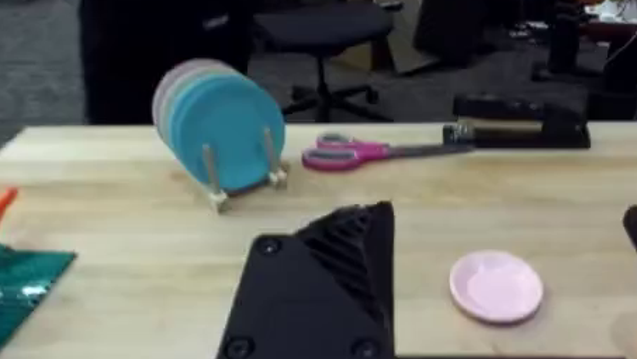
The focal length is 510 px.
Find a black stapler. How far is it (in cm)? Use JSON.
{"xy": [501, 121], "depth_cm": 62.9}
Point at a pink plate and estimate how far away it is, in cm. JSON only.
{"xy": [494, 282], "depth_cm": 45.0}
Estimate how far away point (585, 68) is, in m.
2.814
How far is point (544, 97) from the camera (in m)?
2.749
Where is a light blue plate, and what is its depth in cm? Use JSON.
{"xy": [225, 110], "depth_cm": 52.4}
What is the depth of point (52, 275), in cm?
46.1
